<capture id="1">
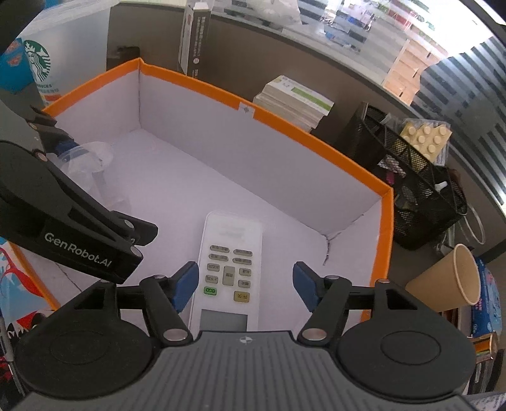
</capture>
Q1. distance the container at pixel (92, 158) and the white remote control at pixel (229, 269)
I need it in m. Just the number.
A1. 0.135

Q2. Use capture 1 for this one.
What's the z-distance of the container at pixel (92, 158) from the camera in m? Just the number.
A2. 0.120

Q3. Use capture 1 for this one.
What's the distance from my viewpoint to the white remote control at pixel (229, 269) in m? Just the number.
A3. 0.192

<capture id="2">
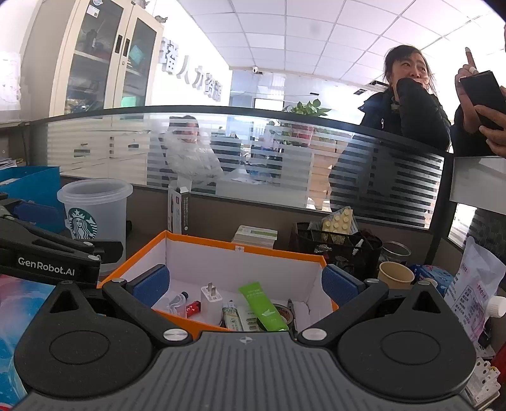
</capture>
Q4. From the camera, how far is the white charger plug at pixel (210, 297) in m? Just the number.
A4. 0.327

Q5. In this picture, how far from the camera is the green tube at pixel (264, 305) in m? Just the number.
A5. 0.329

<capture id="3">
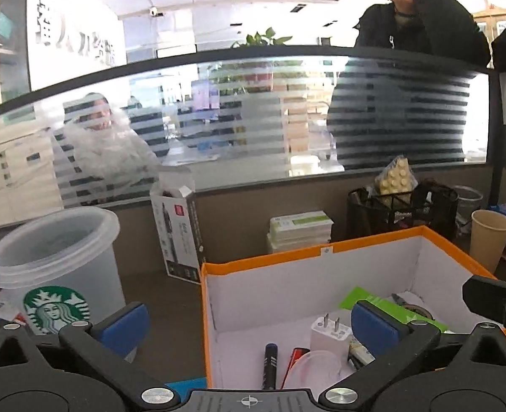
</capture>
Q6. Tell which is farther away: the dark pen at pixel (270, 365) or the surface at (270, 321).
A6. surface at (270, 321)

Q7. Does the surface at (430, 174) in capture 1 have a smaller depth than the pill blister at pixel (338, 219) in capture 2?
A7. Yes.

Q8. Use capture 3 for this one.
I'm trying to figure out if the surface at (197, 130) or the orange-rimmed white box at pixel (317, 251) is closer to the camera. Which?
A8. orange-rimmed white box at pixel (317, 251)

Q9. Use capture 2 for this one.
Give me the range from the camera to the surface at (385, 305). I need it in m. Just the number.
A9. 0.074

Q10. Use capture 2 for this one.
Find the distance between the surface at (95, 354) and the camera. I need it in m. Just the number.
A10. 0.041

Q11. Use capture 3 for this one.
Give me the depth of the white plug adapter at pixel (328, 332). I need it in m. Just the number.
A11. 0.283

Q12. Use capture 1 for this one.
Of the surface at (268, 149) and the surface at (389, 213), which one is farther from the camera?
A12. surface at (268, 149)

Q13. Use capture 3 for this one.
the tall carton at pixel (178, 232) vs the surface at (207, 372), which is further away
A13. tall carton at pixel (178, 232)

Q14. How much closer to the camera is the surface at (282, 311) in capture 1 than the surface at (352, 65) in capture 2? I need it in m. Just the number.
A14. 3.011

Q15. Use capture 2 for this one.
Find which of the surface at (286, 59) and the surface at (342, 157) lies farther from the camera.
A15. surface at (286, 59)

